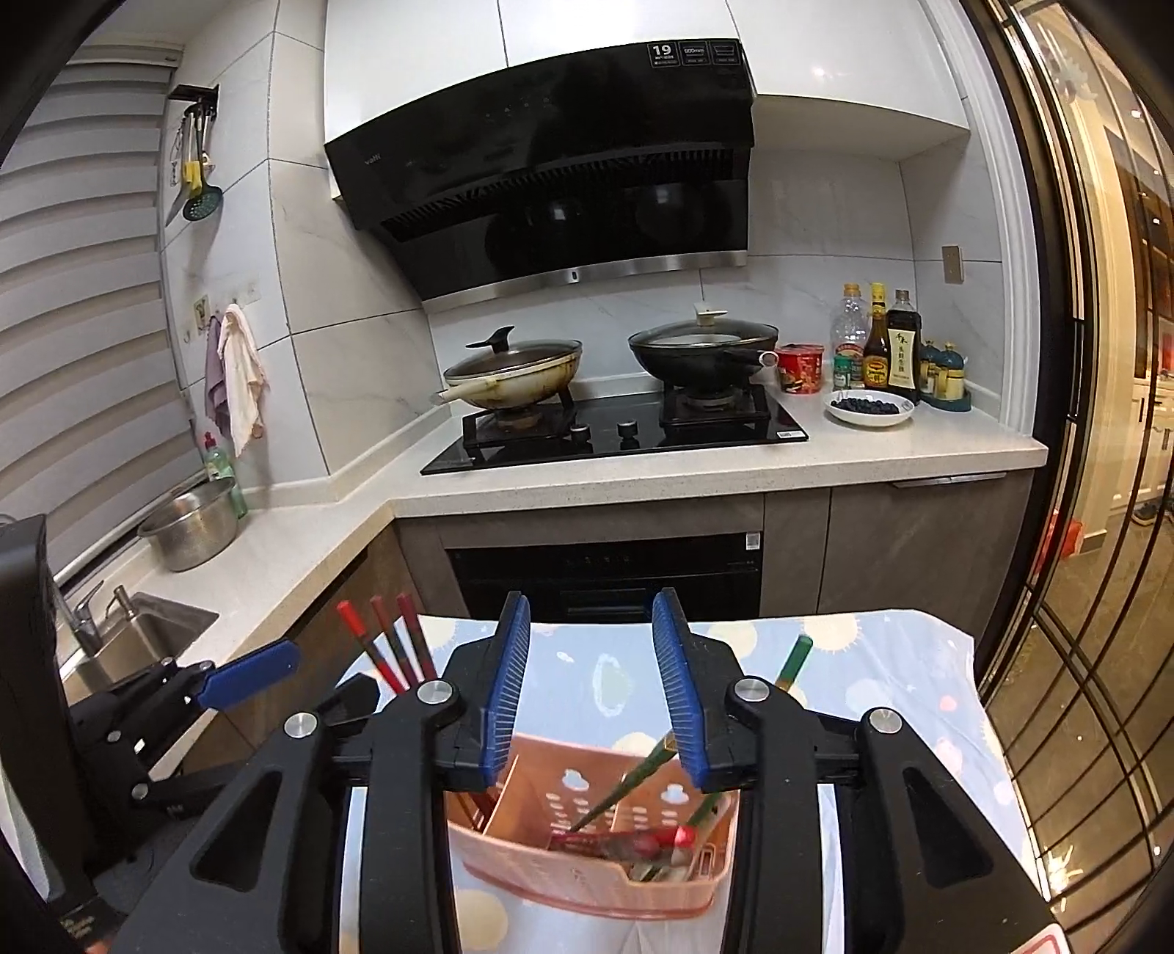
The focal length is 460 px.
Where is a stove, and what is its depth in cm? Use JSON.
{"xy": [723, 425], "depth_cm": 86.3}
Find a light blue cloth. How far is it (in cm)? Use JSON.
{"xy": [593, 680], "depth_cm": 42.1}
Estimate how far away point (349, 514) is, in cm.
77.1
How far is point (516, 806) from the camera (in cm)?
22.2
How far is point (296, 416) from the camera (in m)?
0.775
